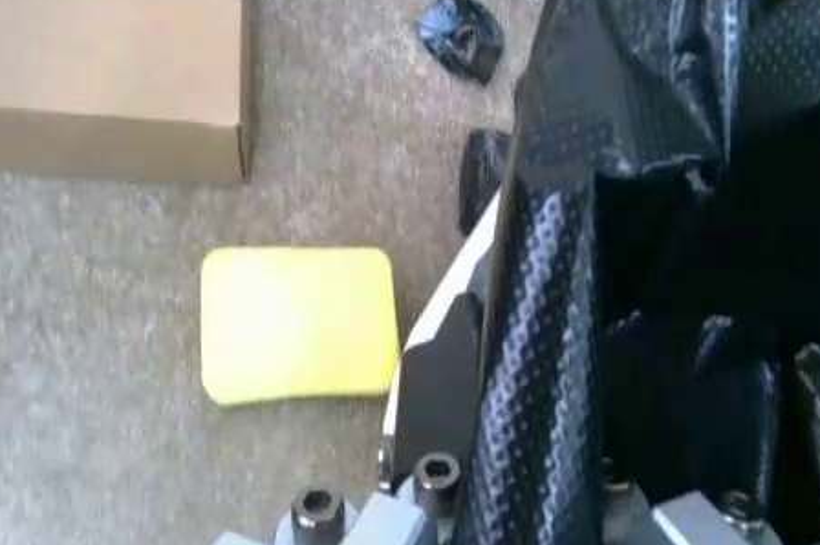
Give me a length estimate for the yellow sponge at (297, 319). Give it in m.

0.112 meters.

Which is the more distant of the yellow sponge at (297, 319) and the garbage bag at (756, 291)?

The more distant is the yellow sponge.

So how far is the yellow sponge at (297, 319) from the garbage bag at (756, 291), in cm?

That's roughly 26.9 centimeters.

